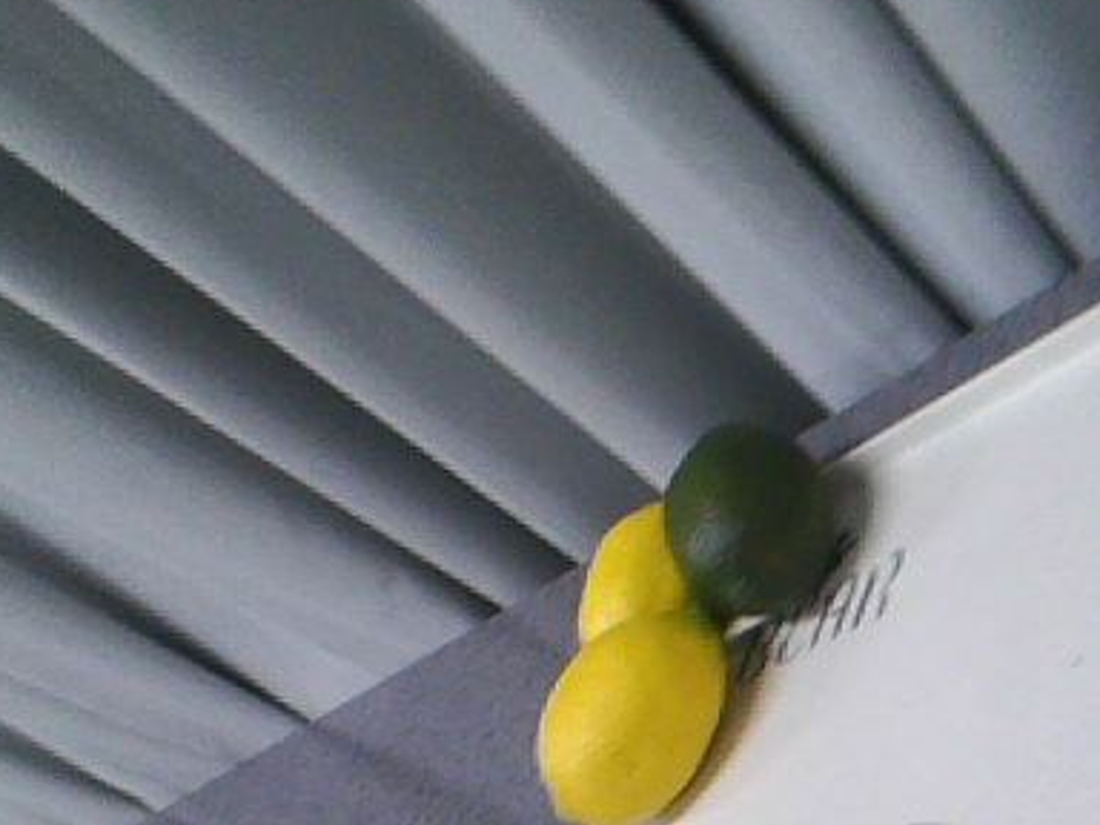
Q1. What's your best estimate of how long the lemon at pixel (631, 714) is?
A1. 84 mm

Q2. width of the lime at pixel (751, 539)?
A2. 63 mm

Q3. For the log: distance between the lime at pixel (751, 539) and the lemon at pixel (631, 714)?
A3. 78 mm

Q4. Would the lemon at pixel (631, 714) make it through a 100 mm-wide passage?
A4. yes

Q5. depth from camera for the lime at pixel (751, 539)
A5. 518 mm

